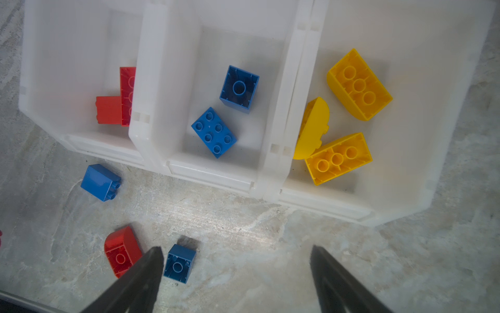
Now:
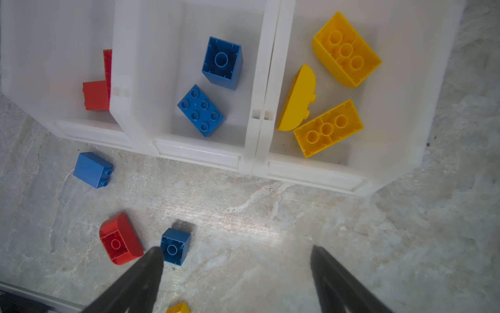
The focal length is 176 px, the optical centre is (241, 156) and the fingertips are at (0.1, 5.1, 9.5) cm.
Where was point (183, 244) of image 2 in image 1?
[189, 262]
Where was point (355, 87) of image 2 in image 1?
[366, 120]
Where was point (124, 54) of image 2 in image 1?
[148, 80]
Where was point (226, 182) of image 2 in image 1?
[235, 202]
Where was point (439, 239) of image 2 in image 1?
[438, 268]
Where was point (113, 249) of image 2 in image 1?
[118, 263]
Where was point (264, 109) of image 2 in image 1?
[283, 144]
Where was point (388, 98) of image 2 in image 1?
[399, 137]
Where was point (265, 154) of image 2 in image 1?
[278, 183]
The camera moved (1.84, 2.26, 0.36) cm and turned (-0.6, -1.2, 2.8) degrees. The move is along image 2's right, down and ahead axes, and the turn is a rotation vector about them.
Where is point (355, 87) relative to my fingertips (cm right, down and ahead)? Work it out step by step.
Match in image 1: (366, 120)
Lens distortion: small, but non-square pixels can throw off triangulation
Estimated depth ≈ 18.1 cm
Right of the camera ≈ 11.9 cm
Down from the camera ≈ -6.7 cm
From the fingertips = (right, down, depth) - fingertips = (11.9, -6.7, 18.1) - (0.1, 5.1, 9.5) = (11.8, -11.8, 8.6) cm
Between the fingers? no
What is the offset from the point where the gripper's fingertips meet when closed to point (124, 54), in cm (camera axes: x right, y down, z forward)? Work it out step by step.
Match in image 1: (148, 80)
Lens distortion: small
Corrected for the turn = (148, 80) rotated by (0.6, 1.2, -2.8) degrees = (149, 83)
Parallax in y = 83 - 54 = 29 px
Pixels from centre = 83 - 156 = -73 px
Depth = (focal length · move down - pixels from centre · move ahead) / parallax = (176 · 2.26 - (-73) · 0.36) / 29 = (397.76 - (-26.28)) / 29 = 424.04 / 29 = 14.6 cm
Right of the camera ≈ -9.7 cm
Down from the camera ≈ -7.9 cm
From the fingertips = (right, down, depth) - fingertips = (-9.7, -7.9, 14.6) - (0.1, 5.1, 9.5) = (-9.8, -13.0, 5.1) cm
Between the fingers? no
